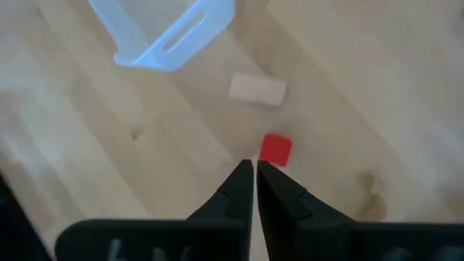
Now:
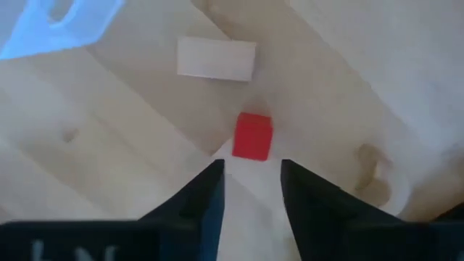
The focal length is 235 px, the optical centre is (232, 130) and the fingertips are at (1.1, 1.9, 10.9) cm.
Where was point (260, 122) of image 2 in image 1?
[282, 142]
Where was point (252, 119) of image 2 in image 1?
[275, 140]
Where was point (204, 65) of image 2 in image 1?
[249, 93]
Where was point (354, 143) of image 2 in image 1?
[357, 170]
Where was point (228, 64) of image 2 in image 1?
[265, 94]
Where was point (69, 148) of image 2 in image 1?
[132, 144]
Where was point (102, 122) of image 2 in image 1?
[163, 127]
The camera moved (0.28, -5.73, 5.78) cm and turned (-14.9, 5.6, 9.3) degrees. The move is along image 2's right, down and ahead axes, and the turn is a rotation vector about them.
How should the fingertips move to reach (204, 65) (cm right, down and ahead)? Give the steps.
Match in image 1: (249, 93)
Lens distortion: small
With the camera's turn undone = (249, 93) rotated by (14.9, -5.6, -9.3) degrees = (214, 26)
Parallax in y = 26 - 65 = -39 px
Pixels from centre = 26 - 130 = -104 px
Depth = (focal length · move down - pixels from centre · move ahead) / parallax = (235 · (-5.73) - (-104) · 5.78) / (-39) = (-1346.55 - (-601.12)) / (-39) = -745.43 / (-39) = 19.1 cm
Right of the camera = (x - centre x) · depth / focal length = (204 - 232) · 19.1 / 235 = -2.3 cm
Down from the camera = (y - centre y) · depth / focal length = (65 - 130) · 19.1 / 235 = -5.3 cm
From the fingertips = (right, down, depth) - fingertips = (-2.3, -5.3, 19.1) - (1.1, 1.9, 10.9) = (-3.4, -7.2, 8.2) cm
Between the fingers? no
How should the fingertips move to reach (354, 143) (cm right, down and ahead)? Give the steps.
Match in image 1: (357, 170)
Lens distortion: small
With the camera's turn undone = (357, 170) rotated by (14.9, -5.6, -9.3) degrees = (329, 90)
Parallax in y = 90 - 143 = -53 px
Pixels from centre = 90 - 130 = -40 px
Depth = (focal length · move down - pixels from centre · move ahead) / parallax = (235 · (-5.73) - (-40) · 5.78) / (-53) = (-1346.55 - (-231.2)) / (-53) = -1115.35 / (-53) = 21.0 cm
Right of the camera = (x - centre x) · depth / focal length = (354 - 232) · 21.0 / 235 = 10.9 cm
Down from the camera = (y - centre y) · depth / focal length = (143 - 130) · 21.0 / 235 = 1.2 cm
From the fingertips = (right, down, depth) - fingertips = (10.9, 1.2, 21.0) - (1.1, 1.9, 10.9) = (9.8, -0.7, 10.1) cm
Between the fingers? no
